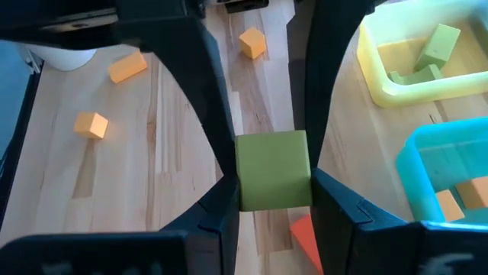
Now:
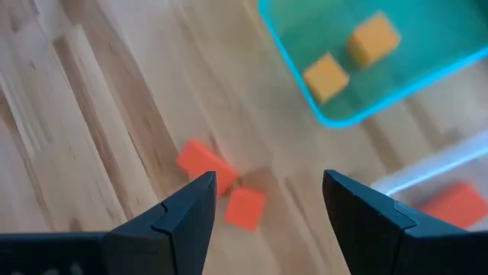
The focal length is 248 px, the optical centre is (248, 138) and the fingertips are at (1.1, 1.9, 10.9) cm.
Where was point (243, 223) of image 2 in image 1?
out of view
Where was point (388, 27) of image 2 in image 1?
out of view
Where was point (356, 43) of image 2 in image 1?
[472, 189]
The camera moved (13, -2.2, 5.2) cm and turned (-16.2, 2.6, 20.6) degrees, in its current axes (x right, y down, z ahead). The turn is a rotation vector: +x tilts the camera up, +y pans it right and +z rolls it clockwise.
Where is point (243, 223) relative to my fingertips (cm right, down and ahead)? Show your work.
Same point in image 1: out of view, so can't triangulate
Depth ≈ 22.4 cm
Right of the camera = (x - centre x) * depth / focal length = (243 - 248) * 22.4 / 248 = -0.5 cm
Down from the camera = (y - centre y) * depth / focal length = (223 - 138) * 22.4 / 248 = 7.7 cm
Offset = (right, down, depth) - fingertips = (-0.5, 7.7, 22.4) - (1.1, 1.9, 10.9) = (-1.6, 5.8, 11.5) cm
Would the fingertips close on that exact spot? no
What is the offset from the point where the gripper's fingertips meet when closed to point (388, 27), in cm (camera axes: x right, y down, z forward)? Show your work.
Same point in image 1: out of view, so can't triangulate
Depth ≈ 20.9 cm
Right of the camera ≈ 12.0 cm
Down from the camera ≈ -9.5 cm
Offset = (right, down, depth) - fingertips = (12.0, -9.5, 20.9) - (1.1, 1.9, 10.9) = (10.9, -11.4, 10.0) cm
Would the fingertips close on that exact spot? no
